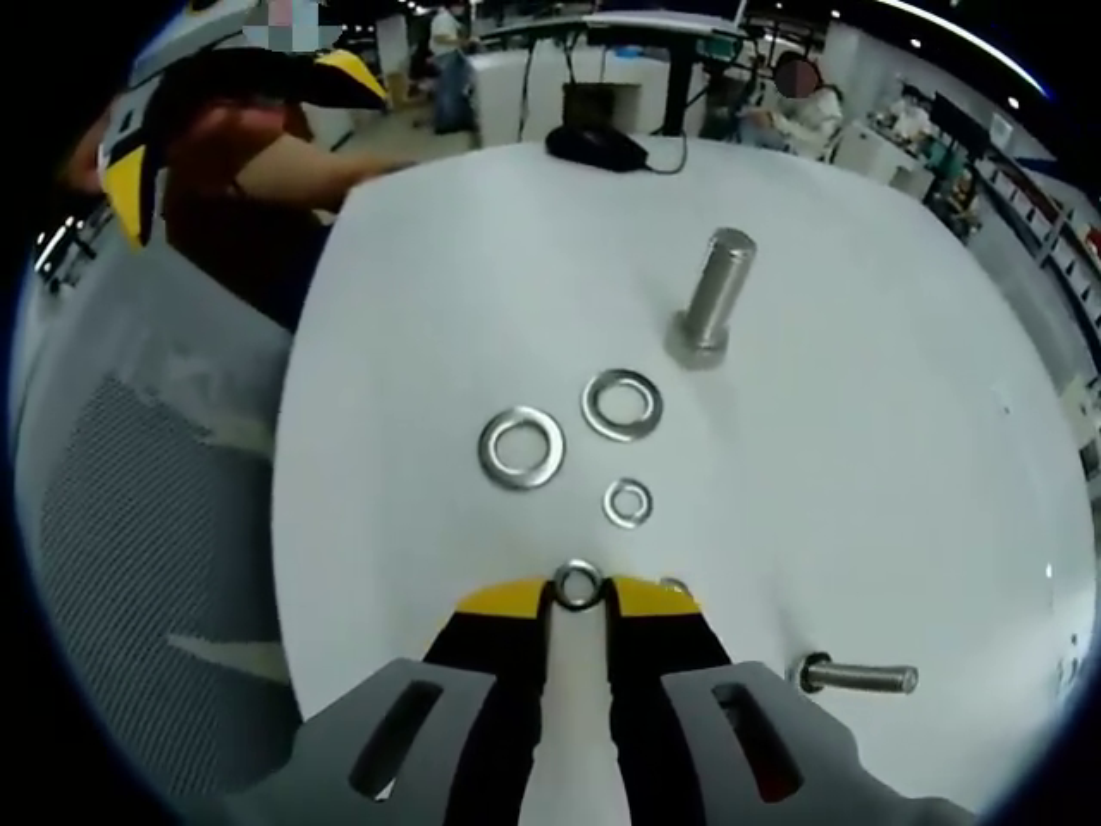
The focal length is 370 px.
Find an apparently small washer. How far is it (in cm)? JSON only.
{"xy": [625, 486], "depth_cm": 14.3}
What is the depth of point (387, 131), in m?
2.892
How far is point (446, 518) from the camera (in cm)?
13.7
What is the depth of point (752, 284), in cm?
20.5
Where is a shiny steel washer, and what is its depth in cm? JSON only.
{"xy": [518, 417], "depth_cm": 15.8}
